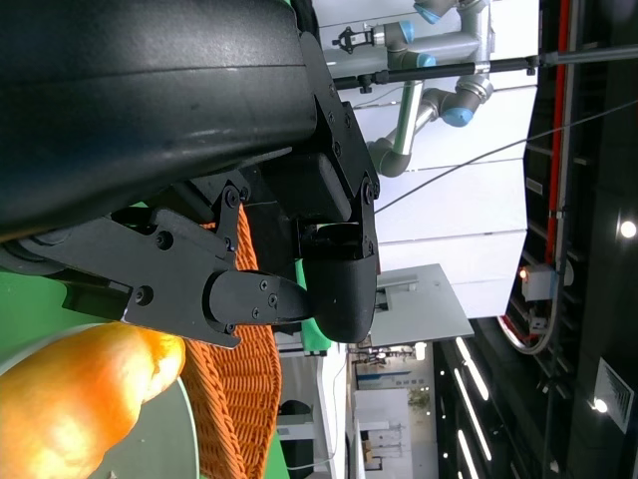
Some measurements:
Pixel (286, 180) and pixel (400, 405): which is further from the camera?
Pixel (400, 405), I'd say.
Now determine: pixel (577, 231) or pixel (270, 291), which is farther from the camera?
Pixel (577, 231) is farther.
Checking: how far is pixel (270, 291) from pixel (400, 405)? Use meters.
Around 5.81 m.
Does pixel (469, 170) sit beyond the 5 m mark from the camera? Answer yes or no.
no
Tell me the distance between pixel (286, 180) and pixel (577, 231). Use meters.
Straight line: 5.10 m.
